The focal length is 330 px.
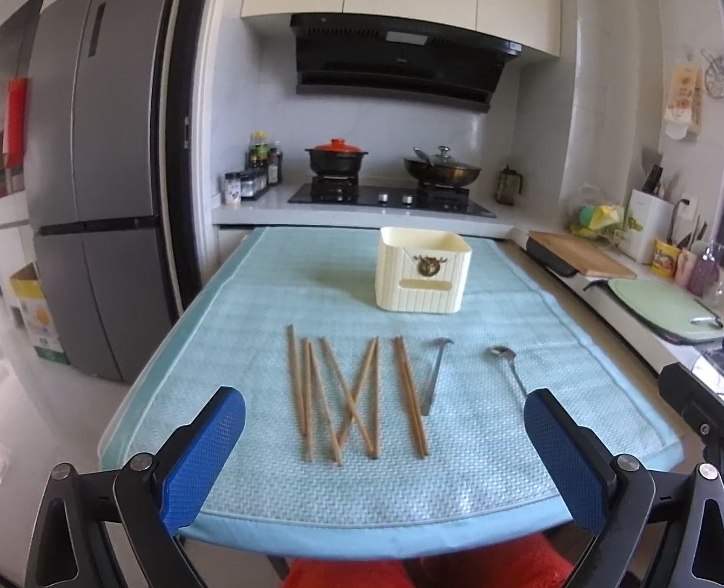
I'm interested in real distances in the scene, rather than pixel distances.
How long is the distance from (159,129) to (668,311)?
1468 millimetres

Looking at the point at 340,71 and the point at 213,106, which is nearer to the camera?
the point at 213,106

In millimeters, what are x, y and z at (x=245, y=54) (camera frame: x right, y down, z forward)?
(-486, -960, 1031)

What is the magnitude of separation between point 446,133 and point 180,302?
1.38 metres

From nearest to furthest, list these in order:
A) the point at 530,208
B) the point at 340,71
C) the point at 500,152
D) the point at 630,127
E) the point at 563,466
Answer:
the point at 563,466 < the point at 630,127 < the point at 340,71 < the point at 530,208 < the point at 500,152

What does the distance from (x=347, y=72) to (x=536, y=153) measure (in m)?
0.90

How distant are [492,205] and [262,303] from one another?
3.795 feet

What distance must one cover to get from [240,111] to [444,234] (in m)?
1.02

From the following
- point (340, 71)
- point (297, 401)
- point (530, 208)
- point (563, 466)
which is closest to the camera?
point (563, 466)

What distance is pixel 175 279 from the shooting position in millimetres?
1045

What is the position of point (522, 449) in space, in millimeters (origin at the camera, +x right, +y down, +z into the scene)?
(189, 186, 334)

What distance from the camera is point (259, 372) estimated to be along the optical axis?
1.459 feet

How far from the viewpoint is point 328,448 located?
0.34 metres

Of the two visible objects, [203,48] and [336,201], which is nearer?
[203,48]

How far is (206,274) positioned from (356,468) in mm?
942

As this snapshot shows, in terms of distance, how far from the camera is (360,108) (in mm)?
1389

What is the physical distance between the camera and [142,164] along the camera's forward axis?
866mm

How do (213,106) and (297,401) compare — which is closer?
(297,401)

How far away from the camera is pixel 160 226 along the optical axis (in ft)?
3.18

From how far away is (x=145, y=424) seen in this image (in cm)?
32.3

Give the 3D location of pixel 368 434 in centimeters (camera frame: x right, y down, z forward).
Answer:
(0.6, 16.0, 35.9)

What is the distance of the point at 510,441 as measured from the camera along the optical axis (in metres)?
0.35

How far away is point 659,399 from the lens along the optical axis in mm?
384
